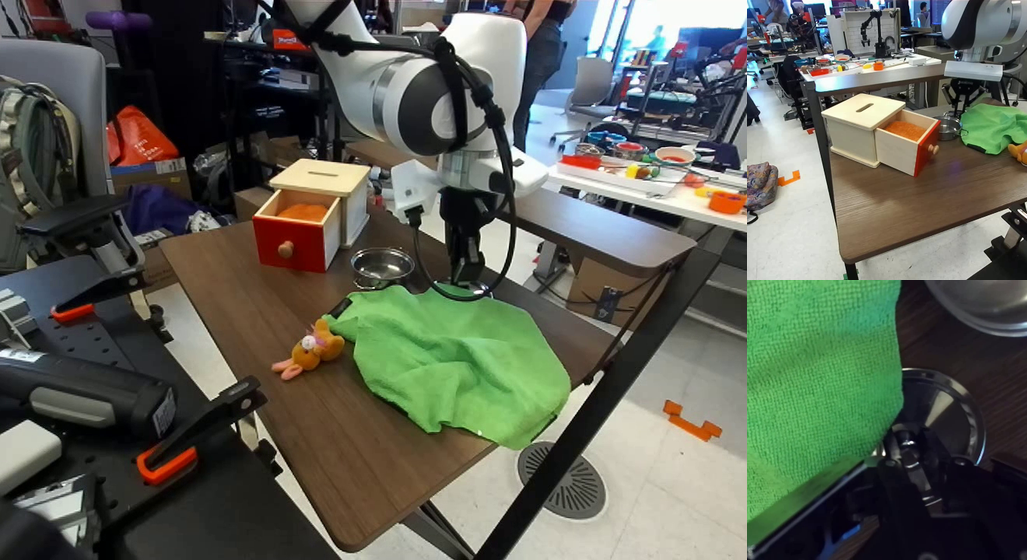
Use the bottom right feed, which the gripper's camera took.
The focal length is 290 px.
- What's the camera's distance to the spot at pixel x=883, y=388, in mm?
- 158 millimetres
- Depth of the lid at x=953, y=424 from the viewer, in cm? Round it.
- 18 centimetres
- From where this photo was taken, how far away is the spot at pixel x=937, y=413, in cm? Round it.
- 17 centimetres
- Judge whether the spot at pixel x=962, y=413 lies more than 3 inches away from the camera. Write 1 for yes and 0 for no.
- 1
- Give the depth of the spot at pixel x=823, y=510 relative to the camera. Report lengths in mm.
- 98 millimetres
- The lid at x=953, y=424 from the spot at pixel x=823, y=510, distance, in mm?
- 105 millimetres
